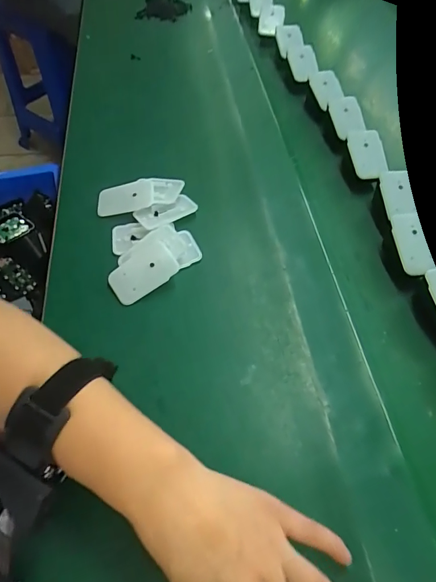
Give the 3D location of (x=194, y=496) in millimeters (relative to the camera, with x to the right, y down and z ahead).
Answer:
(-14, 124, 239)

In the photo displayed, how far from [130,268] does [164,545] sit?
9.79 inches

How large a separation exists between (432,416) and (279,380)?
5.18 inches

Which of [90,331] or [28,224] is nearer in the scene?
[90,331]

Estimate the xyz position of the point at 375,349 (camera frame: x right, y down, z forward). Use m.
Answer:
(0.145, 0.054, 0.365)

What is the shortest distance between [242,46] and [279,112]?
0.457 feet

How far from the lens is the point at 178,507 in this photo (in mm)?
235

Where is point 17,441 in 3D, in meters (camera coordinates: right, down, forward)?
(-0.130, 0.097, 0.257)

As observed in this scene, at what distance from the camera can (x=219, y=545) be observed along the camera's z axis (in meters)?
0.23

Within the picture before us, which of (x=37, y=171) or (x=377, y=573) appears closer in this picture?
(x=377, y=573)

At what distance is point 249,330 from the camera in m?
0.38

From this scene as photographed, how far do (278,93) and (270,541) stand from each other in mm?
602

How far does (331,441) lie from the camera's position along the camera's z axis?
1.059 ft

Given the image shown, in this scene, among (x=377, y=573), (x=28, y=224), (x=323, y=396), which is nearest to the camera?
(x=377, y=573)

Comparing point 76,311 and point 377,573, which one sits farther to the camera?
point 76,311

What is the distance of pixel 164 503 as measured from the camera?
23.5 cm

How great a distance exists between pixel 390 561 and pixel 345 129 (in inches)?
17.53

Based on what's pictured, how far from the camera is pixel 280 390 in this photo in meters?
0.34

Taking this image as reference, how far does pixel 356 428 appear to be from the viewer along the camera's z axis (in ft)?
1.07

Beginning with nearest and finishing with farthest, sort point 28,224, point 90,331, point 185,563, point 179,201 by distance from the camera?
1. point 185,563
2. point 90,331
3. point 179,201
4. point 28,224

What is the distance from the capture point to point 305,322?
14.96 inches

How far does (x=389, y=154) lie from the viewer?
1.520ft

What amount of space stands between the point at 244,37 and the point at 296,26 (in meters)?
0.10
